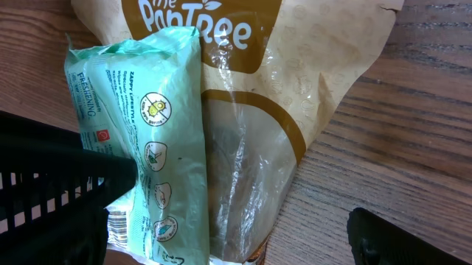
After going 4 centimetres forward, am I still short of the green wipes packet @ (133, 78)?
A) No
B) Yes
A
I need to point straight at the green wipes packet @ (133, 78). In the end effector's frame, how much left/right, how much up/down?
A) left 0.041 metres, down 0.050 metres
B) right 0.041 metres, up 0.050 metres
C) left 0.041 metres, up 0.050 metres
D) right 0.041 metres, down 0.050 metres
C
